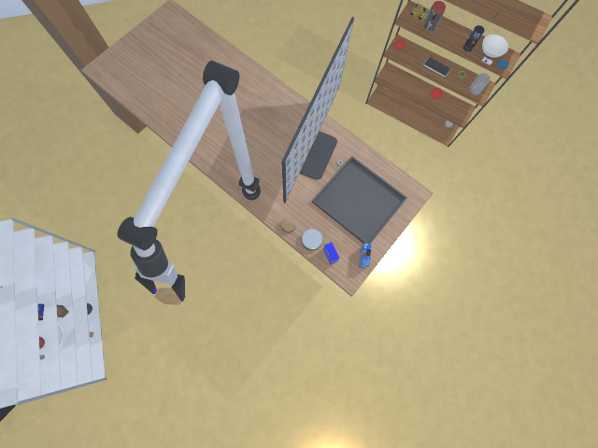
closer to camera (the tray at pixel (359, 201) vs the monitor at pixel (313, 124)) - The monitor
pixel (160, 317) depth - 2.22m
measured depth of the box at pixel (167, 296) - 1.06m
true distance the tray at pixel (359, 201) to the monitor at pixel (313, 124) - 0.40m
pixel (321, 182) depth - 1.51m
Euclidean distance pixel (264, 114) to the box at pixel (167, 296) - 0.92m
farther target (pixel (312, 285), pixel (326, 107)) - Pixel (312, 285)
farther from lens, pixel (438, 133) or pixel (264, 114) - Pixel (438, 133)
